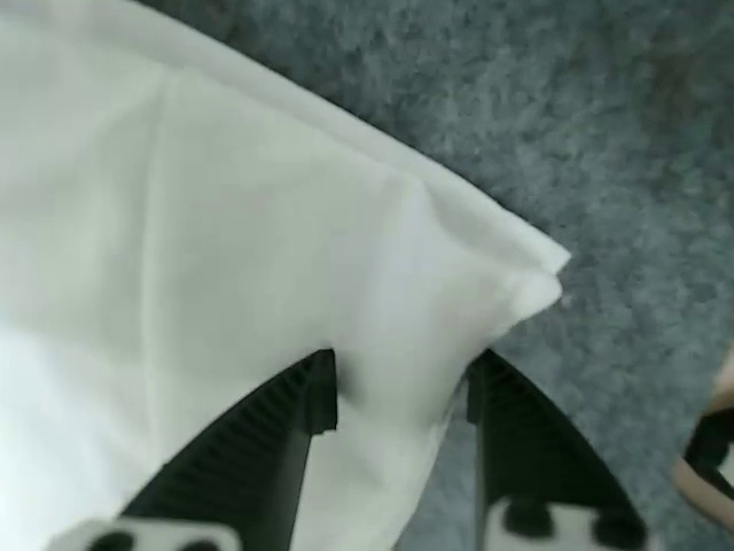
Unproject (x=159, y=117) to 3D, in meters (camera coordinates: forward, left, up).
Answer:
(0.106, 0.042, 0.032)

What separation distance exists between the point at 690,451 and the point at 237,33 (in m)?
0.15

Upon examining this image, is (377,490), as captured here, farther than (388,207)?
Yes

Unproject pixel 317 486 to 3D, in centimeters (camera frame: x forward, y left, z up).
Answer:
(13.3, 1.2, -5.4)

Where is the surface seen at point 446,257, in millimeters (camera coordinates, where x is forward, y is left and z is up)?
(109, -17, 4)

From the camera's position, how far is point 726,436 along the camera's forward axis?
0.428 feet

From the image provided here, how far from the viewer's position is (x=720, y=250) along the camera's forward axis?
0.11m

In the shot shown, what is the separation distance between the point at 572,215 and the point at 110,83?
98 millimetres

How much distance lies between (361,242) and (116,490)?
92mm

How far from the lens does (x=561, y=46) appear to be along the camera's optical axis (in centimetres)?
9.9

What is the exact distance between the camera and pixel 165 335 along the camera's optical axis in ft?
0.40

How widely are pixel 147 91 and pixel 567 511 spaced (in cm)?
10.5

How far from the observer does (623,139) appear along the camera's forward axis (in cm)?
10.5

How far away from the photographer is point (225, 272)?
11.8 centimetres

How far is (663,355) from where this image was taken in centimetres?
12.3

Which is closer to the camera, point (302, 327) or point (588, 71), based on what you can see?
point (588, 71)

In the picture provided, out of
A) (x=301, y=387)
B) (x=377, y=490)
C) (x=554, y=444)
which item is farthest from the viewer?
(x=377, y=490)

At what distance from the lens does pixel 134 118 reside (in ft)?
0.35

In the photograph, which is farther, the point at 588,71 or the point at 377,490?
the point at 377,490

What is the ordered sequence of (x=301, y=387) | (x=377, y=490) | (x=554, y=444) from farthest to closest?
(x=377, y=490), (x=301, y=387), (x=554, y=444)

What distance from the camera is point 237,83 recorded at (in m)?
0.10

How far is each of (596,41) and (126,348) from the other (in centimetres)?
12.0
